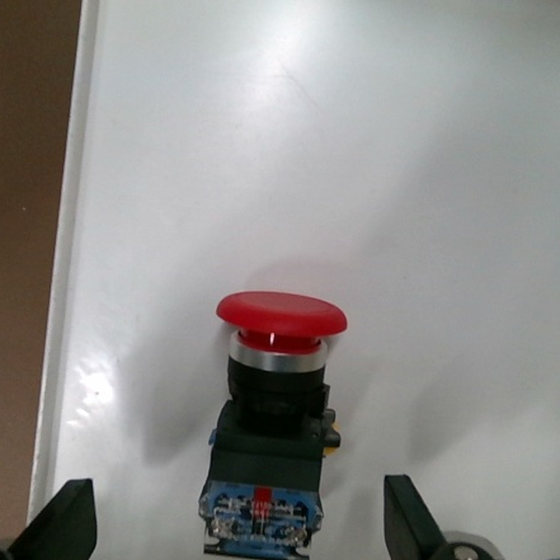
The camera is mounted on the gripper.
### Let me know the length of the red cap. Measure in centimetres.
3.8 centimetres

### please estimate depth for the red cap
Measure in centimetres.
13.8 centimetres

